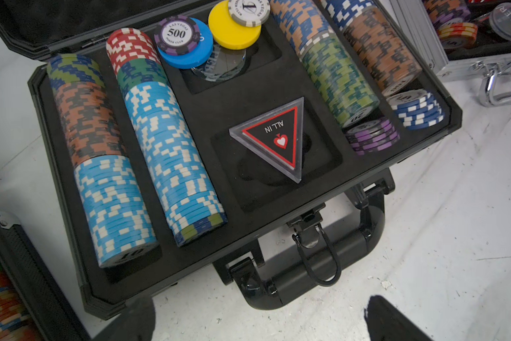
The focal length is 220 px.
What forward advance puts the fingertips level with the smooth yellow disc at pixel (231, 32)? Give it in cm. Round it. Estimated 17 centimeters.
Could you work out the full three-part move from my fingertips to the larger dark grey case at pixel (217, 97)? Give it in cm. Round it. The move is 3 centimeters to the left, 6 centimeters up and 14 centimeters forward.
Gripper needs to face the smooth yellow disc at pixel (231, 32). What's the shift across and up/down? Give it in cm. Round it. Slide 2 centimeters to the left and 11 centimeters up.
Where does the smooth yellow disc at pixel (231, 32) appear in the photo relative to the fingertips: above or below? In the photo, the smooth yellow disc at pixel (231, 32) is above the fingertips.
